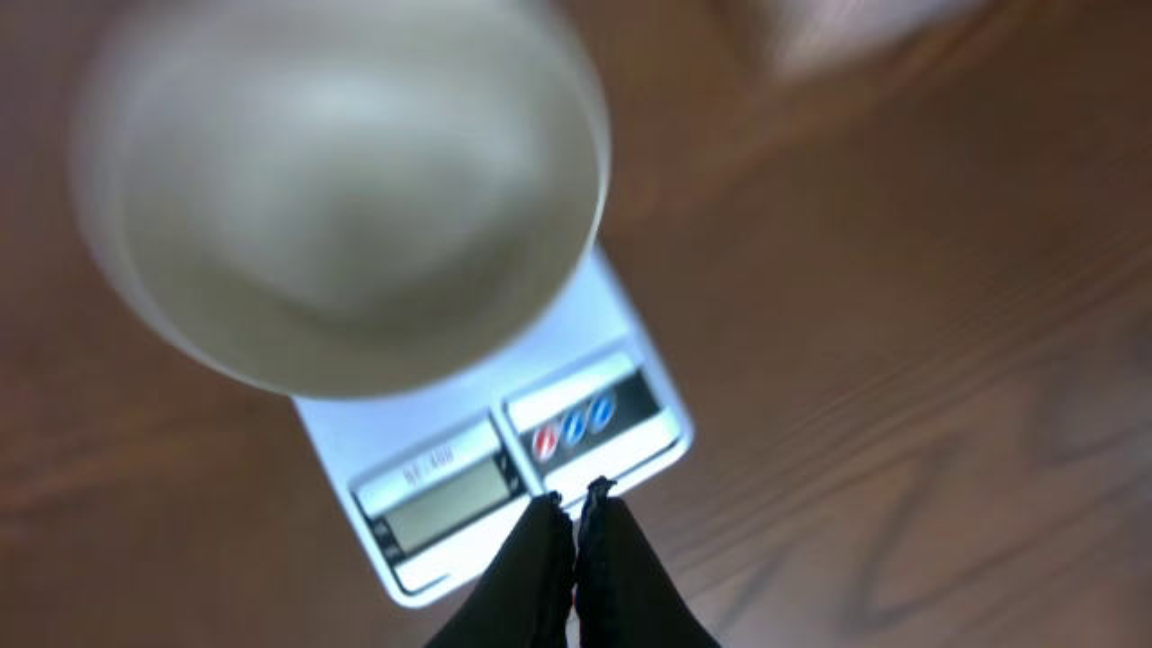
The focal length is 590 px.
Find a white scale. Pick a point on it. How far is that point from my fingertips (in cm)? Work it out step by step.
Where the fingertips would meet: pixel (575, 531), depth ≈ 9.5 cm
White scale: pixel (562, 414), depth ≈ 27.1 cm
Forward = object depth − fingertip depth = 27.1 − 9.5 = 17.6 cm
Right of the fingertips ≈ -0.8 cm
Down from the fingertips ≈ 0.8 cm
Total distance = √(forward² + right² + down²) = √(17.6² + (-0.8)² + 0.8²) = 17.6 cm
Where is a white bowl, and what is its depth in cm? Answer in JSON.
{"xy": [342, 155], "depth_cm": 26.5}
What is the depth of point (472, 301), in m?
0.256
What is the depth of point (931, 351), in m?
0.319
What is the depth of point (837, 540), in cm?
29.1
